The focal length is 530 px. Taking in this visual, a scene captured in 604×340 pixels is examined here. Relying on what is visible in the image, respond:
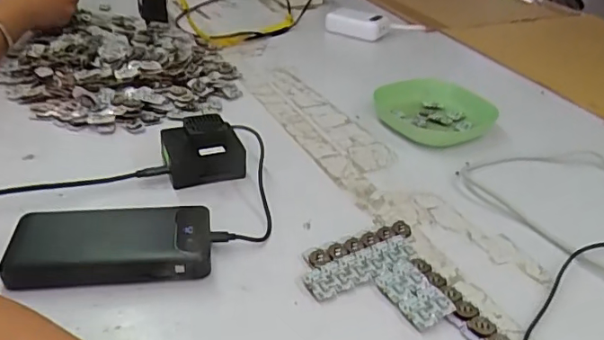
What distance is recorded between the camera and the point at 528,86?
82.8 cm

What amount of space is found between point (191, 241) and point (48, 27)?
1.943ft

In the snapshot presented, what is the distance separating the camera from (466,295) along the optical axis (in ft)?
1.429

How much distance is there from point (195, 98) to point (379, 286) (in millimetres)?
386

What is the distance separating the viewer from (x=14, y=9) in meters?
0.889

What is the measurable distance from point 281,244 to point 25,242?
0.208m

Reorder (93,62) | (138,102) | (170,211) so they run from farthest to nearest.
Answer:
(93,62), (138,102), (170,211)

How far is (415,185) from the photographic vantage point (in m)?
0.567

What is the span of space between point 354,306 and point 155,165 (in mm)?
250

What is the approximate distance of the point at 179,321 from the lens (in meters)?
0.392

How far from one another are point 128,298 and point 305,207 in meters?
0.190

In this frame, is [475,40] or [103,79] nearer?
[103,79]

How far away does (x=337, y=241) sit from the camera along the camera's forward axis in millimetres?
475

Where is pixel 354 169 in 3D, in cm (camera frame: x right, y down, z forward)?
(5.8, 0.0, 58.8)

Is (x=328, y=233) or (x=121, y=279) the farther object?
(x=328, y=233)

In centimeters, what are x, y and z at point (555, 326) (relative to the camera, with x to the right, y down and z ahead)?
(19.6, 12.1, 41.0)

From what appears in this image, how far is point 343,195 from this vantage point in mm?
544

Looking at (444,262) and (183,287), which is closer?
(183,287)

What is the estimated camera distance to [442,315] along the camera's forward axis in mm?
407

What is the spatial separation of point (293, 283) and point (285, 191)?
0.136m

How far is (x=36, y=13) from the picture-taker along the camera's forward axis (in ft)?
2.839

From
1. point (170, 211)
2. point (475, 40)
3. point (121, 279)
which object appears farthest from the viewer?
point (475, 40)

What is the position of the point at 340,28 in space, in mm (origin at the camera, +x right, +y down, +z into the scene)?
(72, -267, 998)
